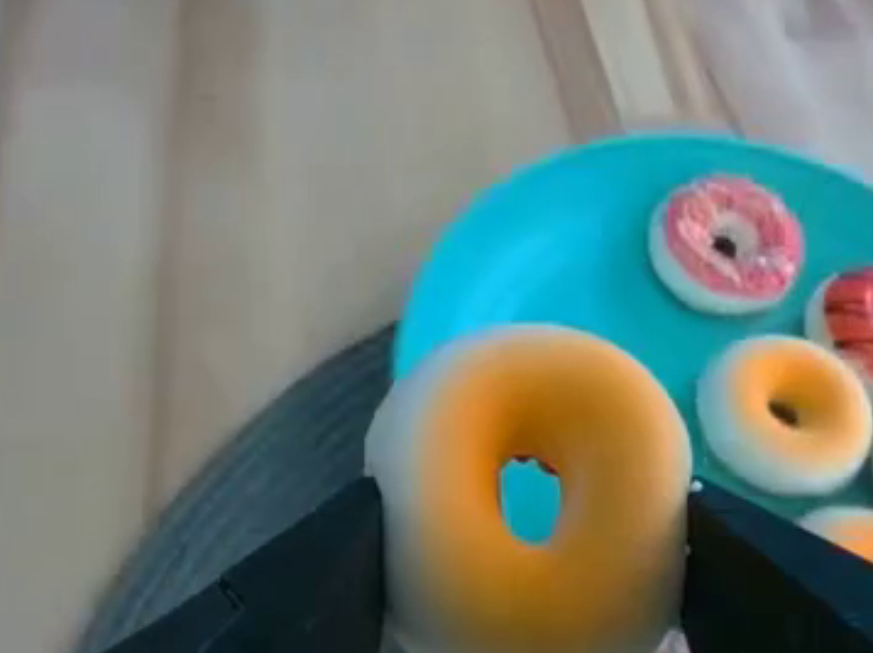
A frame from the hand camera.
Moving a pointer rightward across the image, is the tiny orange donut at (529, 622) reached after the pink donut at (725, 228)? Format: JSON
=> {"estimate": "no"}
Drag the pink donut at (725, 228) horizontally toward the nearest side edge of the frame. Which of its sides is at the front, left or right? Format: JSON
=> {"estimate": "right"}
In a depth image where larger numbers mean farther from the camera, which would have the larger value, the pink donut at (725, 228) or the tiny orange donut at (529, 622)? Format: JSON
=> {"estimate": "the pink donut"}
